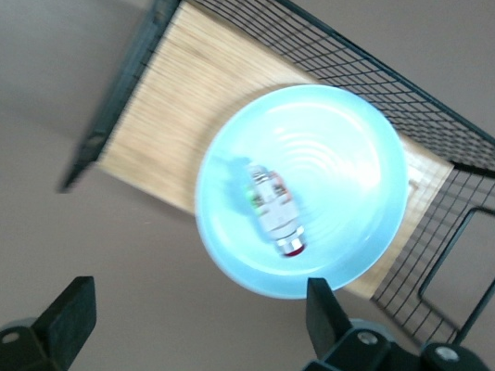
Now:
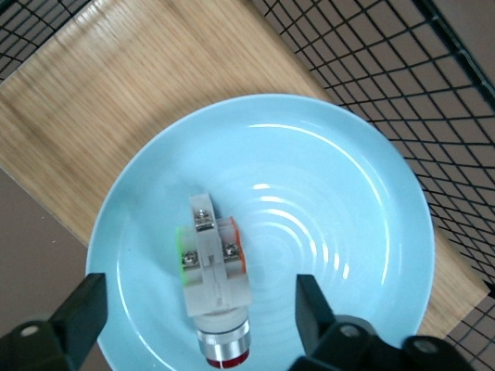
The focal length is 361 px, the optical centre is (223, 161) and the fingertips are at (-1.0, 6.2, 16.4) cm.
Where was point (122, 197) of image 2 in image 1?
[207, 178]
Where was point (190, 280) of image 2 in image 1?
[260, 212]
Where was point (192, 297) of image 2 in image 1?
[264, 221]
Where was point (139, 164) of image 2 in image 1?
[211, 156]
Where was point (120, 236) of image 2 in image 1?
[212, 201]
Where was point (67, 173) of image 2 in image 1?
[167, 174]
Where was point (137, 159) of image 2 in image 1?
[208, 153]
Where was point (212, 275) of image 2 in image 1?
[272, 206]
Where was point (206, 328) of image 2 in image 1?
[277, 237]
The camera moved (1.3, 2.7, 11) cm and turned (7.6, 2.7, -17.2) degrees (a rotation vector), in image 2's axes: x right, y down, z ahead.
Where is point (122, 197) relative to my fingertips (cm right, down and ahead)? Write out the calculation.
Same point in image 1: (207, 178)
Lens distortion: small
Without the rotation = (207, 178) rotated by (-7.6, -2.7, 17.2) degrees = (178, 218)
Shift in x = 178 - 122 = 56 px
Pixels from centre = 178 - 223 = -45 px
Depth = (focal length * move right - pixels from centre * move ahead) / shift = (361 * 1.3 - (-45) * 11) / 56 = (469.3 - (-495)) / 56 = 964.3 / 56 = 17.2 cm
Right of the camera = (x - centre x) * depth / focal length = (122 - 223) * 17.2 / 361 = -4.8 cm
Down from the camera = (y - centre y) * depth / focal length = (197 - 161) * 17.2 / 361 = 1.7 cm
From the fingertips = (right, down, depth) - fingertips = (-4.8, 1.7, 17.2) - (-1.0, 6.2, 16.4) = (-3.8, -4.5, 0.8) cm
Between the fingers? no
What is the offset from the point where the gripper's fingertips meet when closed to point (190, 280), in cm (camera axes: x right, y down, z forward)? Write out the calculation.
Same point in image 1: (260, 212)
Lens distortion: small
Without the rotation = (260, 212) rotated by (-7.6, -2.7, 17.2) degrees = (220, 268)
Shift in x = 220 - 190 = 30 px
Pixels from centre = 220 - 223 = -3 px
Depth = (focal length * move right - pixels from centre * move ahead) / shift = (361 * 1.3 - (-3) * 11) / 30 = (469.3 - (-33)) / 30 = 502.3 / 30 = 16.7 cm
Right of the camera = (x - centre x) * depth / focal length = (190 - 223) * 16.7 / 361 = -1.5 cm
Down from the camera = (y - centre y) * depth / focal length = (280 - 161) * 16.7 / 361 = 5.5 cm
From the fingertips = (right, down, depth) - fingertips = (-1.5, 5.5, 16.7) - (-1.0, 6.2, 16.4) = (-0.5, -0.7, 0.3) cm
Between the fingers? yes
